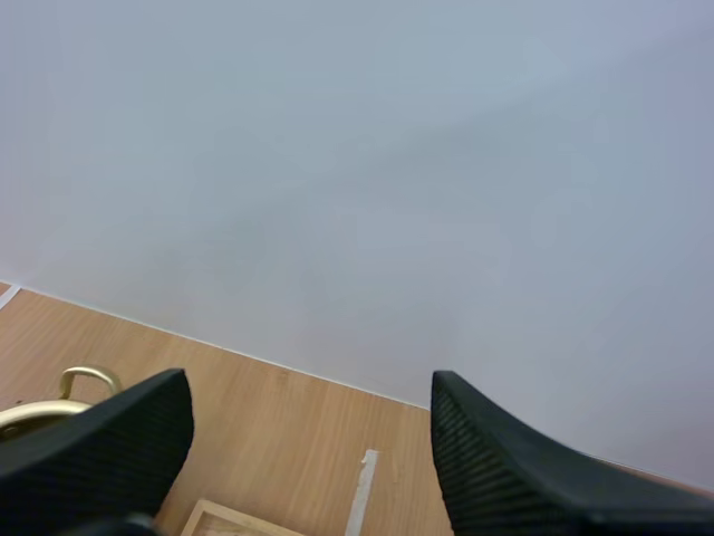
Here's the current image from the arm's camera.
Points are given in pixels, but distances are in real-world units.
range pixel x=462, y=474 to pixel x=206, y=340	17.1 inches
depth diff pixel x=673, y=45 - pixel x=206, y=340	-11.7 inches
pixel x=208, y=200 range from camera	12.7 inches
